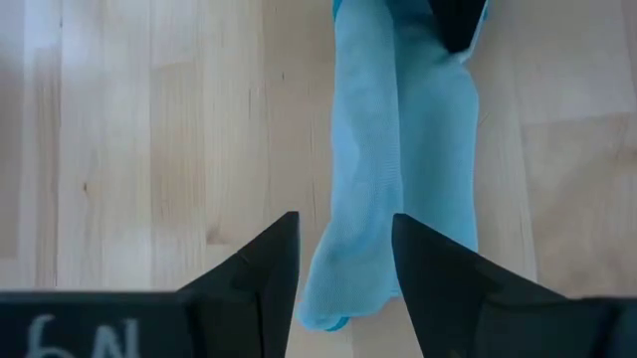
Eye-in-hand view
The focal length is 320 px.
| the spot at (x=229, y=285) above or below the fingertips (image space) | below |
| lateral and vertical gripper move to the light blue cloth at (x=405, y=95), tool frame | 1.4 in right, 1.5 in up |
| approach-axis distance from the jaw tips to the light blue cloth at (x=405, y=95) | 3.1 in |
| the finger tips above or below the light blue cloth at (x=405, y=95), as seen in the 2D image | below |
